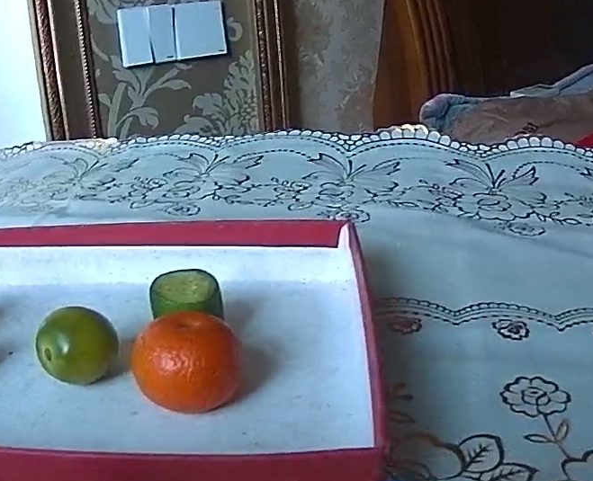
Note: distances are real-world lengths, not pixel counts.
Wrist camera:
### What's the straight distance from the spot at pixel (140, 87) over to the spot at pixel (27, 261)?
67 cm.

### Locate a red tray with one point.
(20, 467)

